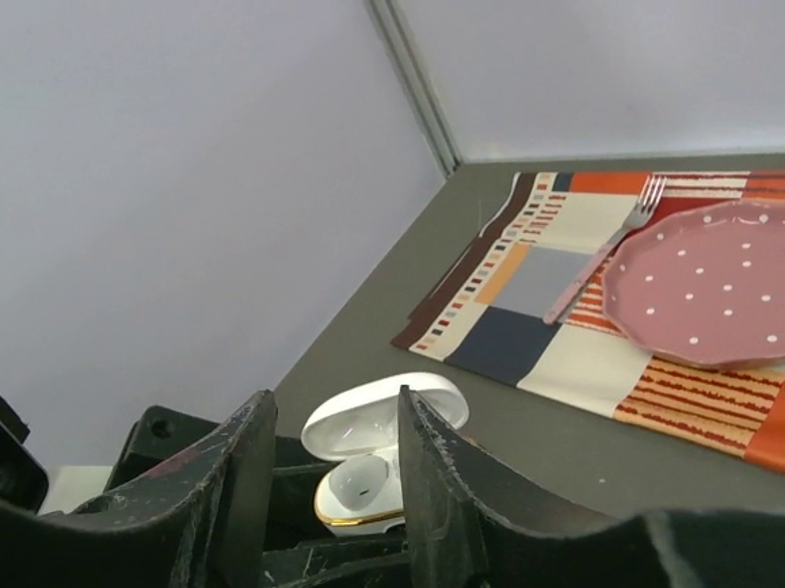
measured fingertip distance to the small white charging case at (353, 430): 0.9 inches
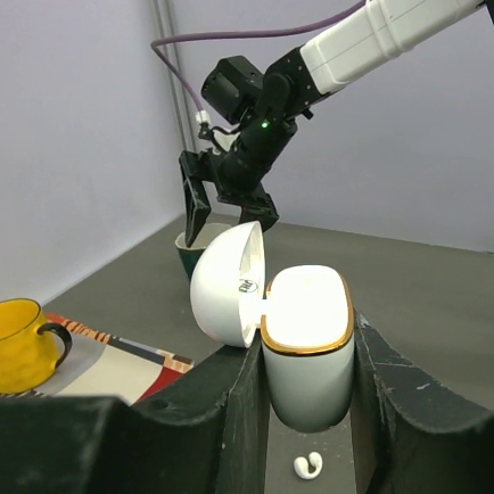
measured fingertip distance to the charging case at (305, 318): 1.3 inches
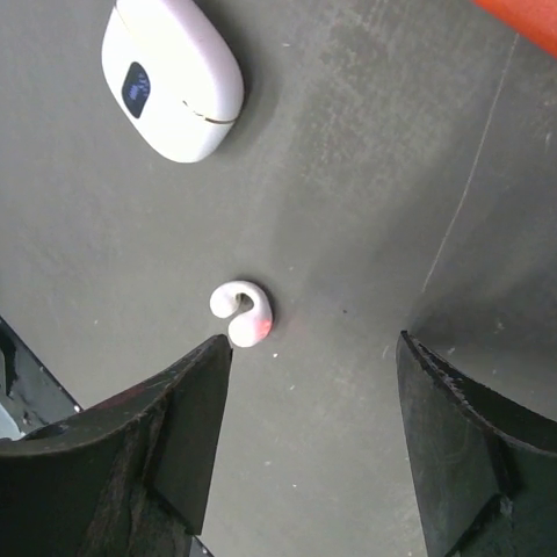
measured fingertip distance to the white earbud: 1.5 inches
